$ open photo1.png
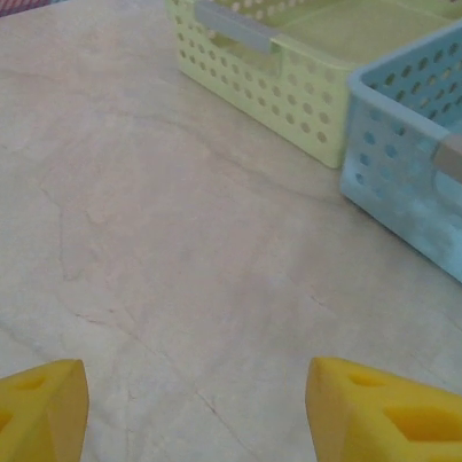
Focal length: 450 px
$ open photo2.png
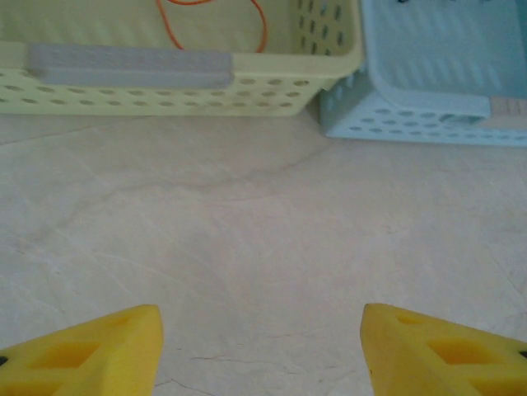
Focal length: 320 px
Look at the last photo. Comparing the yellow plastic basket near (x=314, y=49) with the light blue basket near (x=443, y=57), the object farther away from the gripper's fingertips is the light blue basket.
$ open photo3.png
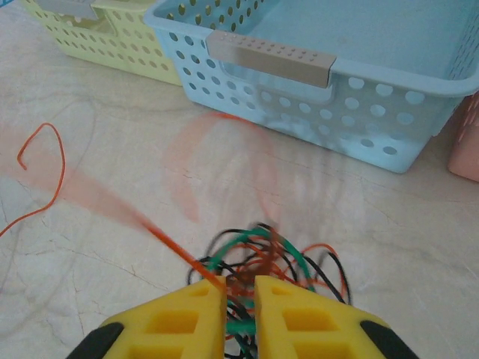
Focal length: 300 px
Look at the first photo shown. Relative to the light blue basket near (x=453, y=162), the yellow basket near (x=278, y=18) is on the left in the image.
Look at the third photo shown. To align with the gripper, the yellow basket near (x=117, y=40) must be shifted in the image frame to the right.
